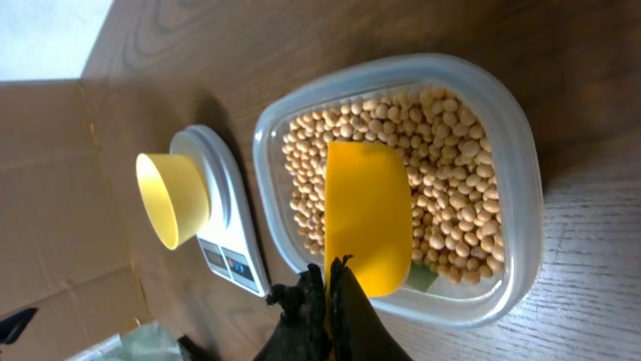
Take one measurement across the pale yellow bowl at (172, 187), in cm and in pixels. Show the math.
Actual size ≈ 10.1 cm
Edge pixels: (162, 154), (188, 238)
Apparent size = √((188 - 162)² + (238 - 154)²) = 88 px
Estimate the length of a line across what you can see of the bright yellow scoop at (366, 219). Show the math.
Actual size ≈ 3.3 cm
Edge pixels: (326, 219), (411, 220)
Apparent size = √((411 - 326)² + (220 - 219)²) = 85 px
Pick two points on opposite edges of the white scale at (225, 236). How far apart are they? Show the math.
Actual size ≈ 22.5 cm
Edge pixels: (192, 125), (246, 290)
Apparent size = √((246 - 192)² + (290 - 125)²) = 174 px
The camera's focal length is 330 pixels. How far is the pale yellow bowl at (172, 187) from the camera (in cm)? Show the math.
Distance from the camera = focal length · actual size / apparent size = 330 · 10.1 / 88 = 37.9 cm
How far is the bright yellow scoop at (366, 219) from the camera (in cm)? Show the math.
Distance from the camera = focal length · actual size / apparent size = 330 · 3.3 / 85 = 12.8 cm
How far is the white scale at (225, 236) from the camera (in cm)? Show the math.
Distance from the camera = focal length · actual size / apparent size = 330 · 22.5 / 174 = 42.7 cm
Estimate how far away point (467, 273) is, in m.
0.150
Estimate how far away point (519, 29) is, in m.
0.156
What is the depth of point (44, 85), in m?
0.943
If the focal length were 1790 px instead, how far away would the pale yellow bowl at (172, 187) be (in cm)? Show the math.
Distance from the camera = focal length · actual size / apparent size = 1790 · 10.1 / 88 = 205.4 cm
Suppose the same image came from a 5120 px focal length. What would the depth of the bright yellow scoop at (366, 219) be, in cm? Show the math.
Distance from the camera = focal length · actual size / apparent size = 5120 · 3.3 / 85 = 198.8 cm
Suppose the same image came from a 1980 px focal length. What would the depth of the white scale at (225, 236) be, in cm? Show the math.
Distance from the camera = focal length · actual size / apparent size = 1980 · 22.5 / 174 = 256.0 cm
